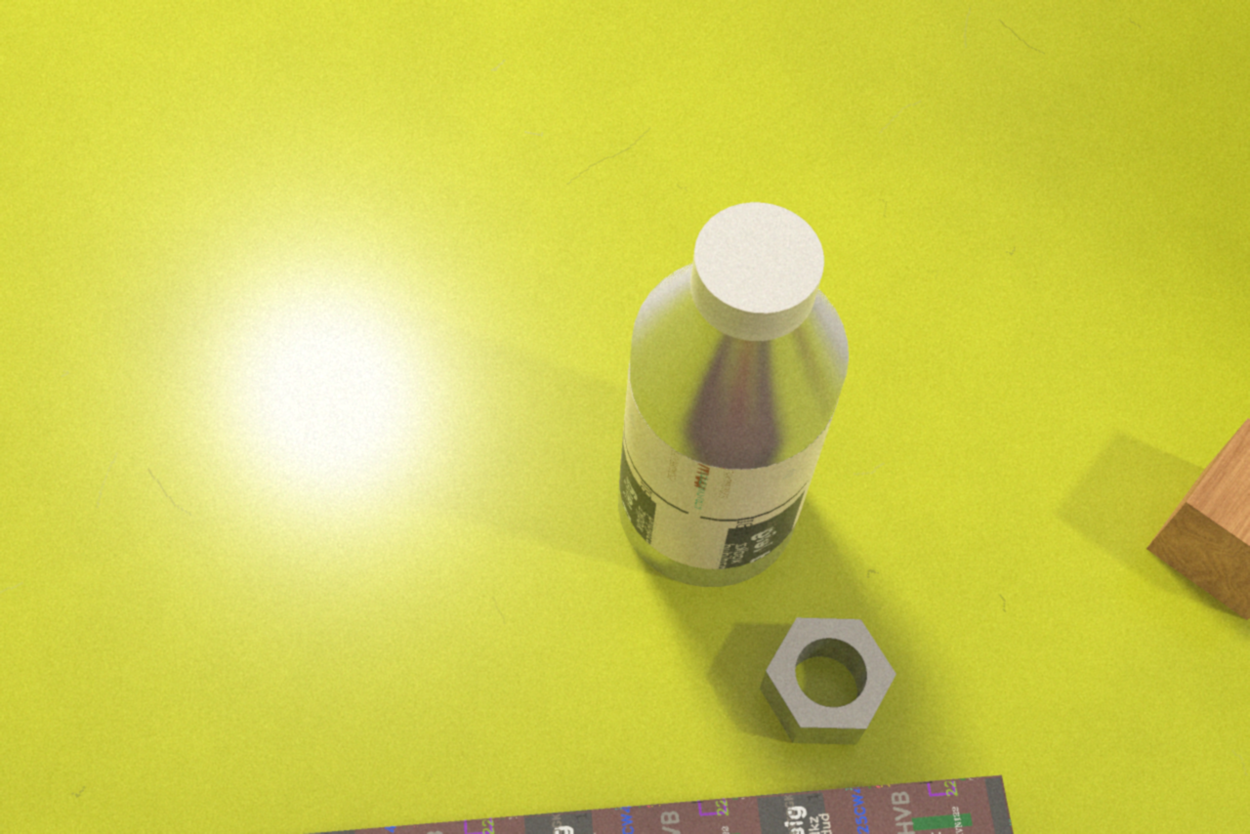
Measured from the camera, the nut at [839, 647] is 47.1 cm away.
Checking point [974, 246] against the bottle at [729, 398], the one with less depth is the bottle at [729, 398].
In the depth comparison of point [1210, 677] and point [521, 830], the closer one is point [521, 830].
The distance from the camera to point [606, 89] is 57.2 cm.
